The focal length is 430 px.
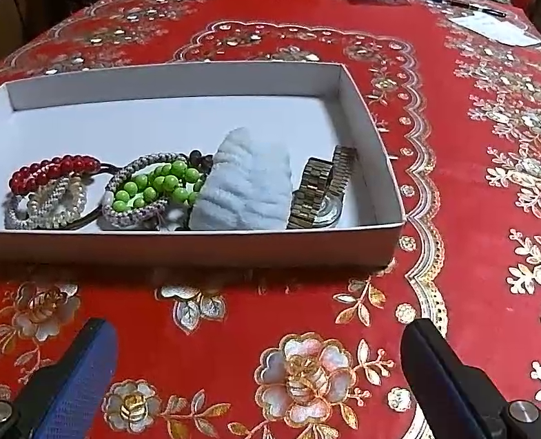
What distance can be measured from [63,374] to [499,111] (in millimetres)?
445

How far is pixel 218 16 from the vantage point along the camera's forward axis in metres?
0.577

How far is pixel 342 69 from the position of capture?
0.365 meters

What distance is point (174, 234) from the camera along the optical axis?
0.214 metres

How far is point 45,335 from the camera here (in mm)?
200

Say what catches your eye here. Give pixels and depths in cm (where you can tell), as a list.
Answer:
- white shallow tray (180, 78): 37.5 cm
- red bead bracelet (52, 168)
- green bead bracelet (156, 185)
- metal watch (318, 191): 26.0 cm

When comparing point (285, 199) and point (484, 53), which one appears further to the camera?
point (484, 53)

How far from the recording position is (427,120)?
36.5 cm

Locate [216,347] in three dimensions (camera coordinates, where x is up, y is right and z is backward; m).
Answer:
(-0.063, -0.026, -0.202)

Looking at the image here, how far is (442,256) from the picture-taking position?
24.7 cm

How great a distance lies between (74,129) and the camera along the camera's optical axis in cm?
34.4

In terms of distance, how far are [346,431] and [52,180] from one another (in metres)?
0.243

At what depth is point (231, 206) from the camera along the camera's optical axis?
22.4 cm

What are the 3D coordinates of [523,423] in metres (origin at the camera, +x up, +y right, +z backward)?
(-0.041, 0.051, -0.067)

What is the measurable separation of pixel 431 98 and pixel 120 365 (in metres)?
0.370

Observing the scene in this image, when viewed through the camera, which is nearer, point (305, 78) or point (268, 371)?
point (268, 371)

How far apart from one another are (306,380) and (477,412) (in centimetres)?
12.5
